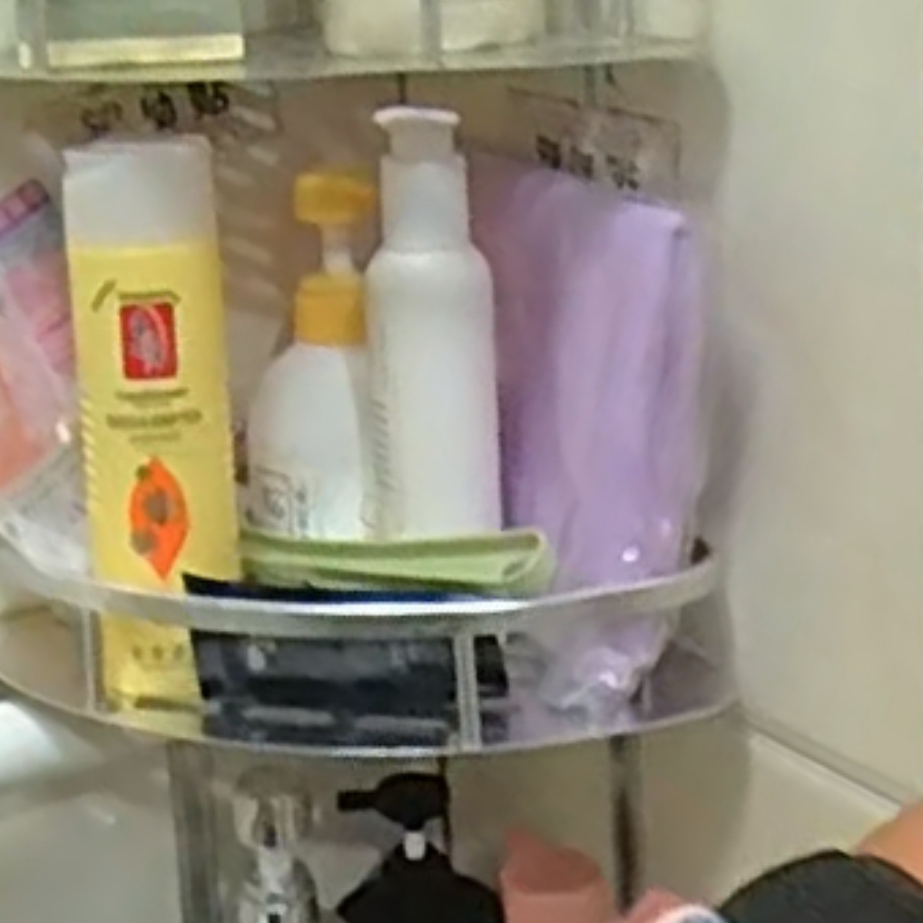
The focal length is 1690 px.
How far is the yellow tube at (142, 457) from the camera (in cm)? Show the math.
Endpoints: (134, 139), (179, 708)
True size ≈ 19.4 cm
Size in the image = sqrt((179 - 134)^2 + (708 - 139)^2) = 571 px
Depth = focal length * true size / size in the image = 1690 * 19.4 / 571 = 57.4 cm
